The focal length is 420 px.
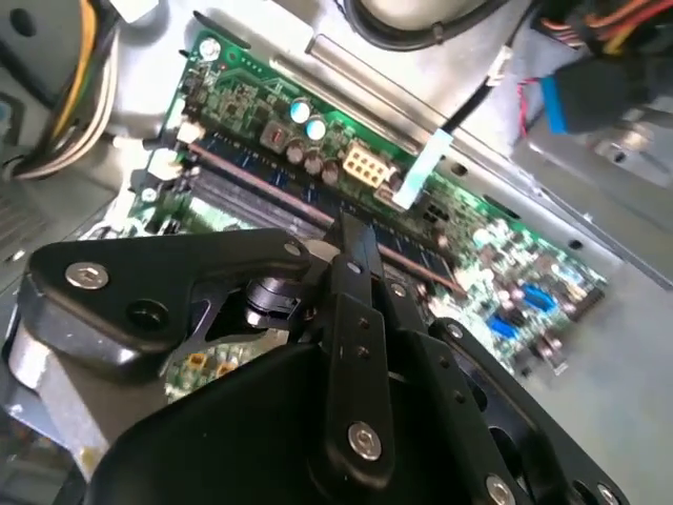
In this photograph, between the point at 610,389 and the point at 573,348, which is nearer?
the point at 610,389

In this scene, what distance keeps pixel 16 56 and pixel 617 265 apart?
0.317 meters

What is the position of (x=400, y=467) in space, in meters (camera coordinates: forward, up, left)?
(0.067, -0.035, -0.011)

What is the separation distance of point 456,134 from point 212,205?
0.124 metres

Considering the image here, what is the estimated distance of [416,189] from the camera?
18.0 centimetres

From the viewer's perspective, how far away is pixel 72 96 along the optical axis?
0.573ft

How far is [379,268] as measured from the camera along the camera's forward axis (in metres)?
0.131

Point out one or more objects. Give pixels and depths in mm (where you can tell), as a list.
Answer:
- green motherboard (241, 95): 178 mm
- ram (263, 190)

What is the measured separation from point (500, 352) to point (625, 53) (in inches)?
7.05

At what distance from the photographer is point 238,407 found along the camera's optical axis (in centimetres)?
6.7

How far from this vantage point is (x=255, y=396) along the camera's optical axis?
0.231 ft

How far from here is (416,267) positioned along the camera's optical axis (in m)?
0.188

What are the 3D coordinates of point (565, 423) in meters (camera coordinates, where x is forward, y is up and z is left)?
(0.224, -0.093, -0.125)

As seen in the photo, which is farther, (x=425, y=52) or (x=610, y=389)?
(x=610, y=389)

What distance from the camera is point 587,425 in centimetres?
21.3

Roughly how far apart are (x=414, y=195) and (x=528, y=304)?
4.26 inches

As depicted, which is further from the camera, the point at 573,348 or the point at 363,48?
the point at 573,348

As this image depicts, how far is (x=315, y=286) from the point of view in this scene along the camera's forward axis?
0.366ft
